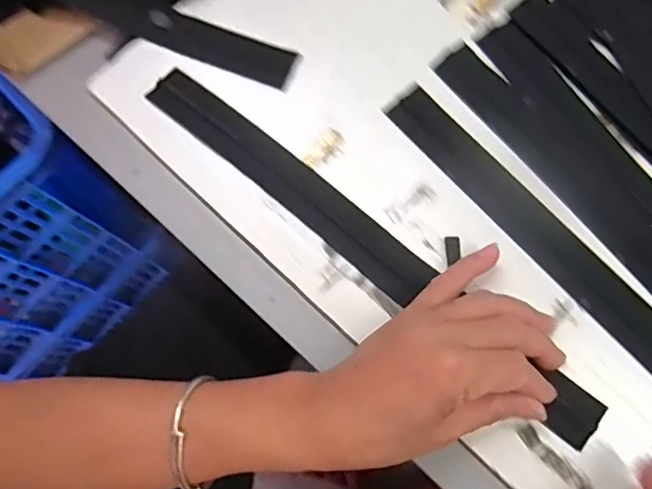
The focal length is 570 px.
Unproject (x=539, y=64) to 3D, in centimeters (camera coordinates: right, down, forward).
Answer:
(14.5, -12.3, 38.2)

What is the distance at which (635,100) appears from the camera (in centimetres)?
36.7

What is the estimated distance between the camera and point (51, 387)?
345 mm

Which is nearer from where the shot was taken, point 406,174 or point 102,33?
point 406,174

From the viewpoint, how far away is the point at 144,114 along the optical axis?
40.1 centimetres

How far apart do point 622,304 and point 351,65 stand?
233 millimetres

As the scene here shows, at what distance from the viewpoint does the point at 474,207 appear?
1.183 feet

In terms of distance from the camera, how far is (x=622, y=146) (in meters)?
0.362

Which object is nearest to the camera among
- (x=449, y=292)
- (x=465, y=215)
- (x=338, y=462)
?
(x=338, y=462)

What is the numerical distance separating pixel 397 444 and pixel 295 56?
0.864 feet

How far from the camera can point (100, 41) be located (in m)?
0.423

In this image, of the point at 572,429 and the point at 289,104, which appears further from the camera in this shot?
the point at 289,104

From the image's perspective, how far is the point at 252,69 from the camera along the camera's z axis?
0.404 metres

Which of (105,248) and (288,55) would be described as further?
(105,248)

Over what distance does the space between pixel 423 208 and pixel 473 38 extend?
0.131 m

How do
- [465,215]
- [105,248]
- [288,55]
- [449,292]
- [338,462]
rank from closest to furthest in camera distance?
1. [338,462]
2. [449,292]
3. [465,215]
4. [288,55]
5. [105,248]

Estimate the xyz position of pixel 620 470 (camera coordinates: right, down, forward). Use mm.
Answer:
(165, 127, 311)

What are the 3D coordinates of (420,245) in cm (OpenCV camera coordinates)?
(6.0, 0.1, 35.9)

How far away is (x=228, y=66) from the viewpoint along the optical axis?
1.335ft

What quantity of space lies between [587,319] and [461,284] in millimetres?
82

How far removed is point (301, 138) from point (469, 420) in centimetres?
20.5

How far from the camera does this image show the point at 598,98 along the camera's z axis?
1.222 ft

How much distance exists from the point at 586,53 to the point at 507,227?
0.135 m
